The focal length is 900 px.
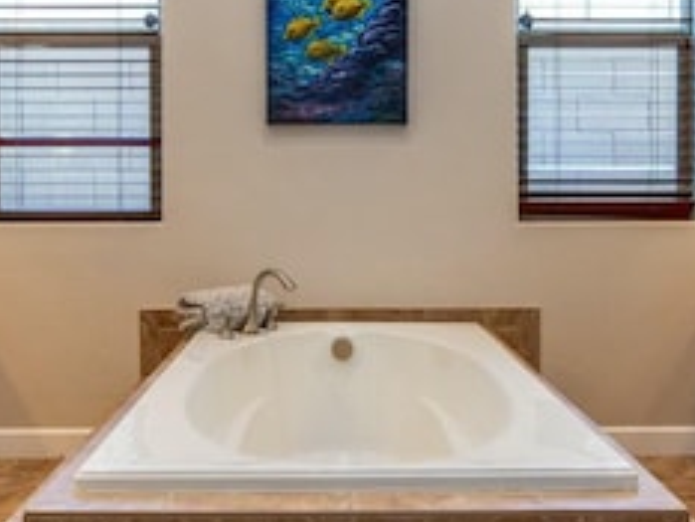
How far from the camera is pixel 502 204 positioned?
330 cm

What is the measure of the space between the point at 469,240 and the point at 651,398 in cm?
90

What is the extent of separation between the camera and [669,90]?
130 inches

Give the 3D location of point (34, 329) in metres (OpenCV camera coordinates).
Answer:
(-1.15, 0.24, 3.37)

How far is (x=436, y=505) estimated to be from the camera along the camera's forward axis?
1.48 meters

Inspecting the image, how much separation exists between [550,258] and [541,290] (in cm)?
13

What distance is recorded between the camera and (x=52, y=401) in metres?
3.40

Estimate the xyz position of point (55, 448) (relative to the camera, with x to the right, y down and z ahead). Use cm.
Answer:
(-108, 69, 342)

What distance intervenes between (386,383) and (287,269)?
0.68 metres

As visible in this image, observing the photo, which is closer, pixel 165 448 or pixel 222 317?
pixel 165 448

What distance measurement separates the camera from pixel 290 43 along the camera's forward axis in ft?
10.6

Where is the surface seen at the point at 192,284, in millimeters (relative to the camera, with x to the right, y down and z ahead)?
(-567, 81, 3347)

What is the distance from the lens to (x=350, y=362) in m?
2.89

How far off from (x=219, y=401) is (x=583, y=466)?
1226 mm

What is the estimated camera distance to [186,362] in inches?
101

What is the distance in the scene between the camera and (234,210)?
10.9 feet

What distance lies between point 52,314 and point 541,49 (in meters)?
2.06

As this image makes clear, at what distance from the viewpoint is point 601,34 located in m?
3.28

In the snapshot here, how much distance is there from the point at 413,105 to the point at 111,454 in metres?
1.99
